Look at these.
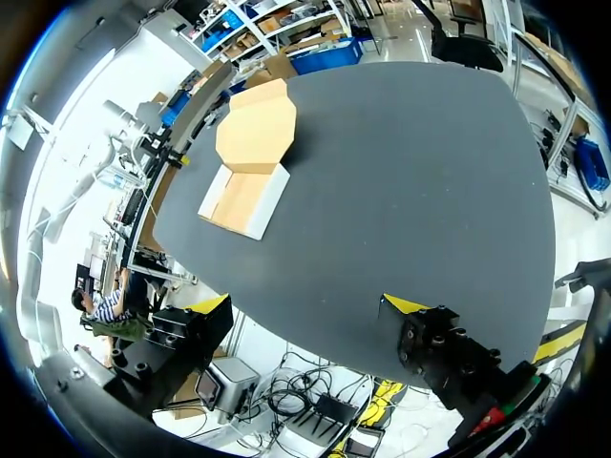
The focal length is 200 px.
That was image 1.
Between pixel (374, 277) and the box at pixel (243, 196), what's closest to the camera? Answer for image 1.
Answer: pixel (374, 277)
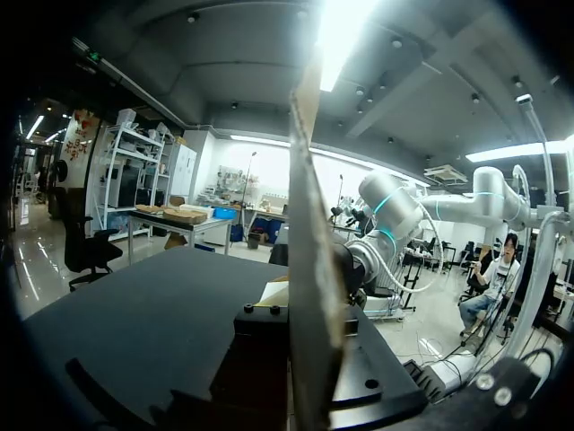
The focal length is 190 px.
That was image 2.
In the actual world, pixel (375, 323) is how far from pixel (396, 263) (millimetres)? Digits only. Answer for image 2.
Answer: 697
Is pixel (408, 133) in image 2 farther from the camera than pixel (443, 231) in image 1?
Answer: yes
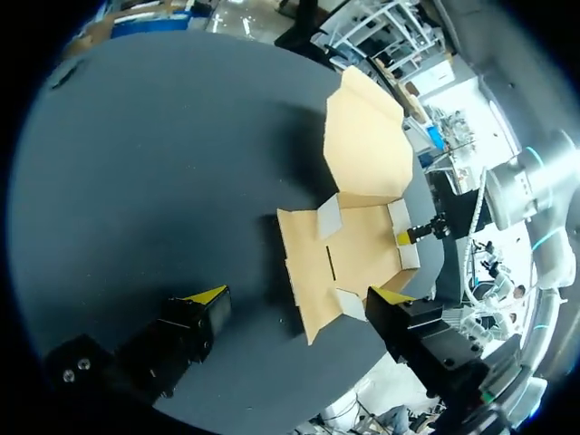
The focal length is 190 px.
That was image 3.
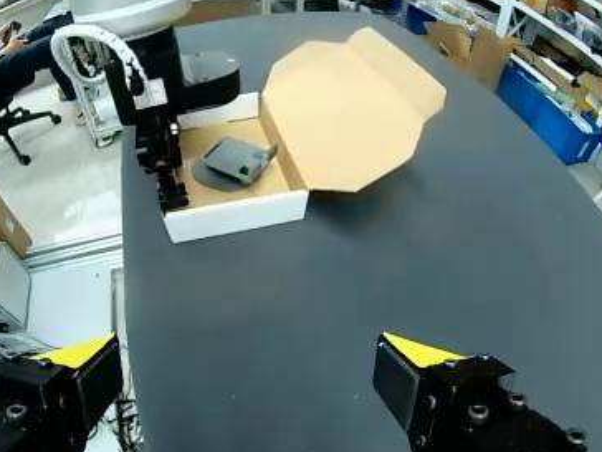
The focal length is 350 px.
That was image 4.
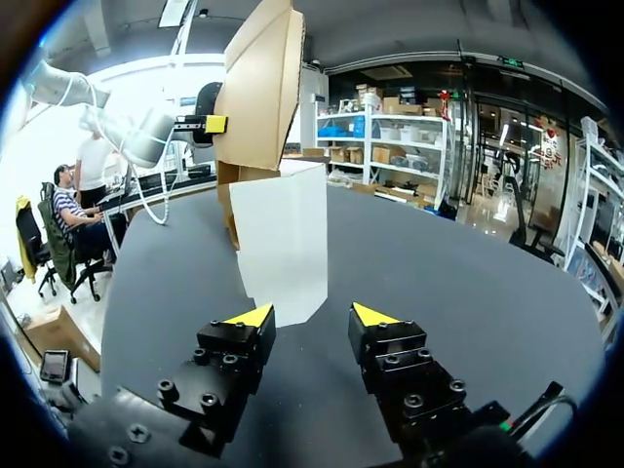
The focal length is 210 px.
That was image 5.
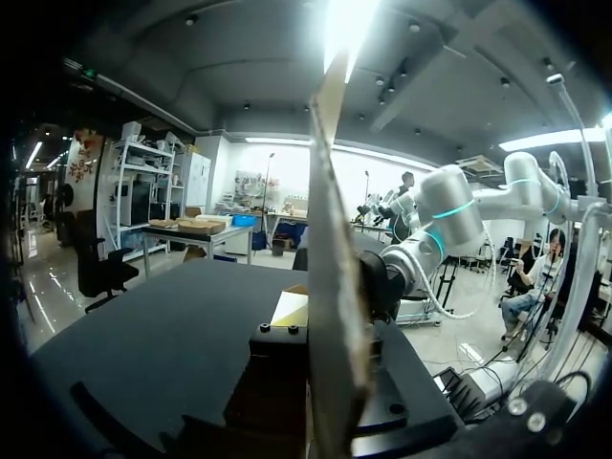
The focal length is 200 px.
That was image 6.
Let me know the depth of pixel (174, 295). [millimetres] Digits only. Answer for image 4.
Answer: 301
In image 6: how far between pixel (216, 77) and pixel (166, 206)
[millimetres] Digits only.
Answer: 2510
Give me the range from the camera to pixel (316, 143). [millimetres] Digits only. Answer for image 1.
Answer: 382
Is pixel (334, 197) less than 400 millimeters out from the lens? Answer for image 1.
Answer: yes
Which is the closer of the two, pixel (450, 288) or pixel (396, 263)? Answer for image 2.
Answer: pixel (396, 263)
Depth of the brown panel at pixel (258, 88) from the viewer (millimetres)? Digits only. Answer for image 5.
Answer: 137
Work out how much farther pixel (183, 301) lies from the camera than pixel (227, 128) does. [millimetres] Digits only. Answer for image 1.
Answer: 1178
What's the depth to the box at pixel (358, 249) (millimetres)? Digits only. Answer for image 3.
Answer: 271
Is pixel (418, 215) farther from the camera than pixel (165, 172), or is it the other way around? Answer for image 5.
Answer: pixel (165, 172)
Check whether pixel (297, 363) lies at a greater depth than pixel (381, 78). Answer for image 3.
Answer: no
